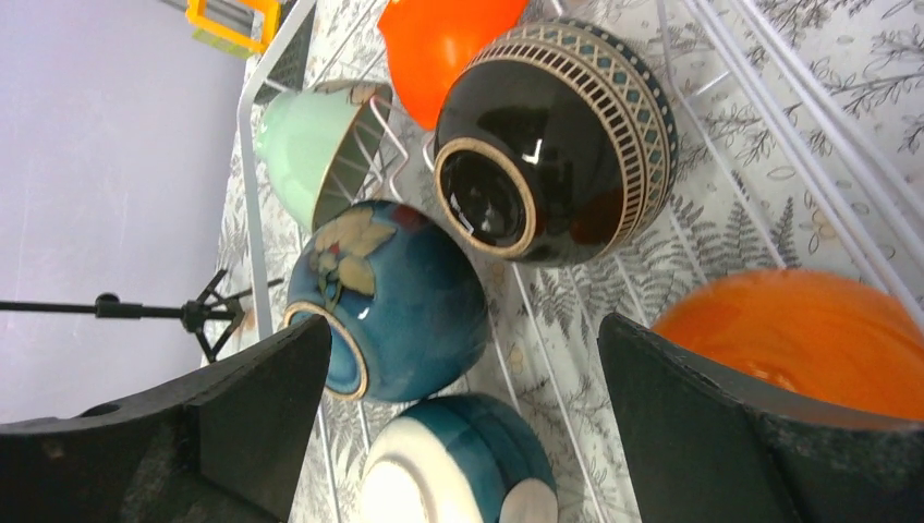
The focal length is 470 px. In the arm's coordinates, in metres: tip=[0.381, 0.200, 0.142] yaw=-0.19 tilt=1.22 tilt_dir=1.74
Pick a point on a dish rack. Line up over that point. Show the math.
Dish rack: pixel (874, 217)
Where the gripper would land: (648, 338)
Offset right in the image ~ 0.097 m
Offset up in the image ~ 0.044 m
Image right, in the arm's axes = (cos(yaw), sin(yaw)) = (cos(-0.19), sin(-0.19)) = (0.982, -0.189)
Image up, in the arm's axes = (-sin(yaw), cos(yaw)) = (0.189, 0.982)
Move = offset right * image right + offset up * image up = 0.097 * (0.982, -0.189) + 0.044 * (0.189, 0.982) = (0.104, 0.025) m
Target = tip + move = (0.381, 0.200) + (0.104, 0.025) = (0.485, 0.225) m
Distance to move = sqrt(0.104**2 + 0.025**2) = 0.107 m
Lined up to begin with (within 0.02 m)? 0.107 >= 0.02, so no
